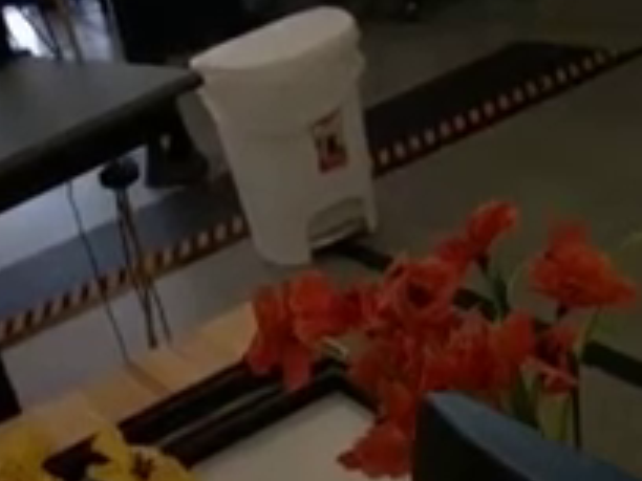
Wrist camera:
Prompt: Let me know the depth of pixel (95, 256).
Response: Approx. 3.0 m.

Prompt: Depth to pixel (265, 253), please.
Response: Approx. 2.9 m.

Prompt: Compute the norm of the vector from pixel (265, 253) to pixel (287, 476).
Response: Approx. 2.2 m.

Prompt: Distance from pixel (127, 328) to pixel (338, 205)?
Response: Approx. 0.7 m.

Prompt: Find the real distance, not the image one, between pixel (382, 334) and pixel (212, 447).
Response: Approx. 0.5 m.

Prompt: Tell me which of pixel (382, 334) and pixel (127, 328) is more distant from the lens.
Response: Pixel (127, 328).

